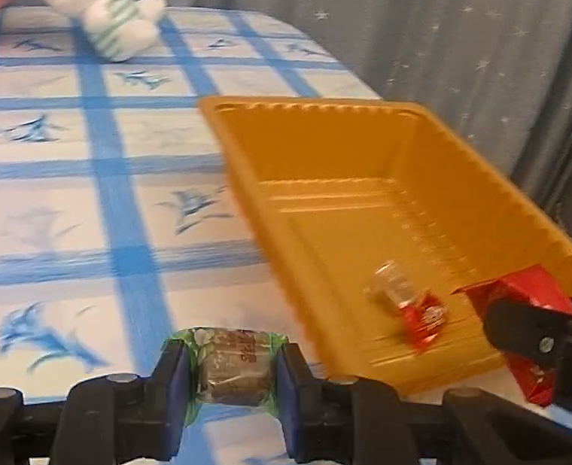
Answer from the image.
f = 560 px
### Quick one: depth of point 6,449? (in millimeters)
77 millimeters from the camera.

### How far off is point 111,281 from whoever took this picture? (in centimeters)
Depth: 32.6 centimeters.

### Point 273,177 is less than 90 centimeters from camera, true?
yes

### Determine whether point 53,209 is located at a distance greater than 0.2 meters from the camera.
yes

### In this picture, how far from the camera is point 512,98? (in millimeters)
About 1166 millimeters.

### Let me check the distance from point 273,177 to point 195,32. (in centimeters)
Close to 35.4 centimeters.

